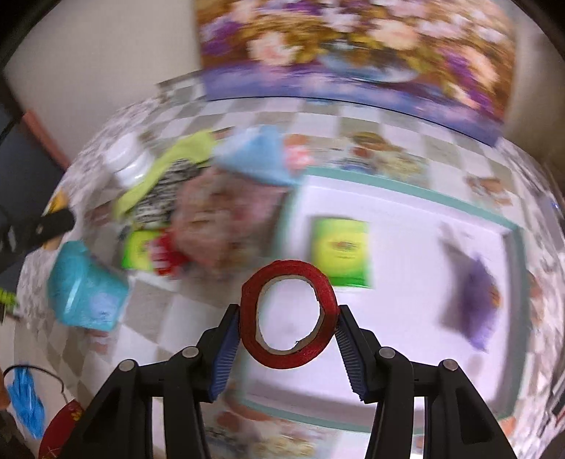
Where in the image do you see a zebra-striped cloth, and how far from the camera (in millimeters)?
(165,196), 200 millimeters

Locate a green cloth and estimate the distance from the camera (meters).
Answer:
(165, 168), 0.208 meters

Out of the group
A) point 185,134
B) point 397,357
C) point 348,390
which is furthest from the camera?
point 185,134

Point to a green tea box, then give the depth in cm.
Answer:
(340, 252), 18.4 cm

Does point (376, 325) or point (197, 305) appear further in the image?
point (197, 305)

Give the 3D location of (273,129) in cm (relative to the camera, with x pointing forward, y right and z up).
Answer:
(22.7, -0.9, 10.9)

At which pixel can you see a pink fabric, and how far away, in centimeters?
(223, 219), 19.9 centimeters

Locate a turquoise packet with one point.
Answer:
[87, 289]

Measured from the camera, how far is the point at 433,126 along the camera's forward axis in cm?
29.1

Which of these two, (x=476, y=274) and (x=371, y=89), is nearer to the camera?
(x=476, y=274)

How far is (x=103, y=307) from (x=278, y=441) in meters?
0.23

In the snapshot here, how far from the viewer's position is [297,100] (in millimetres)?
351

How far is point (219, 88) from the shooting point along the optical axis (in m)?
0.37

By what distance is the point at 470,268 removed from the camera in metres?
0.18

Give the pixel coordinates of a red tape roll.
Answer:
(288, 314)

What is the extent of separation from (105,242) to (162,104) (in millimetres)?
393

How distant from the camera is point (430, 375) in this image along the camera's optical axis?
2.23 inches

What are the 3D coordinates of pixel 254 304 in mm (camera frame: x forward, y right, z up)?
(109, -14, -38)

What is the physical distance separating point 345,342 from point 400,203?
18.8cm

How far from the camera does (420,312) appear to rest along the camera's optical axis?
0.17 meters

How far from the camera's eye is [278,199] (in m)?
0.24

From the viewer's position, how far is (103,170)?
0.36m

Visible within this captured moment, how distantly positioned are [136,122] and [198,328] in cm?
53.1
